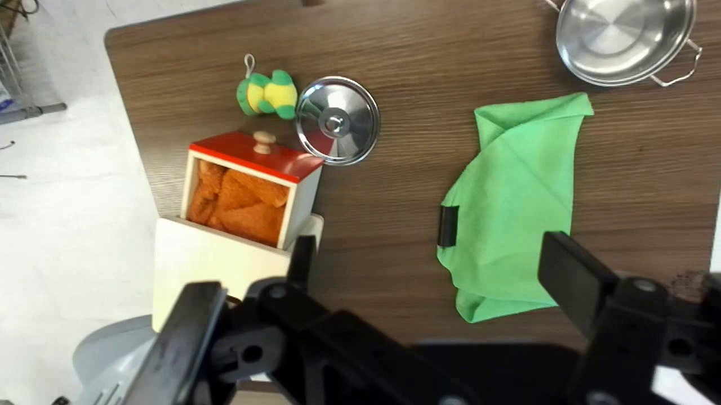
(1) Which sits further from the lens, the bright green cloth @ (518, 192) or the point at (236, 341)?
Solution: The bright green cloth @ (518, 192)
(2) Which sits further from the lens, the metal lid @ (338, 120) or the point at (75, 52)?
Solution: The point at (75, 52)
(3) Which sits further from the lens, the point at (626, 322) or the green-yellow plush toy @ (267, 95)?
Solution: The green-yellow plush toy @ (267, 95)
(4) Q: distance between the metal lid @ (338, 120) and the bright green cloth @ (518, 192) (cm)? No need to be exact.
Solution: ~21 cm
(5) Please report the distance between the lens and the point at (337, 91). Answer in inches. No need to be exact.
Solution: ~18 in
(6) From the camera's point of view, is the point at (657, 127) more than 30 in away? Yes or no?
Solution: No
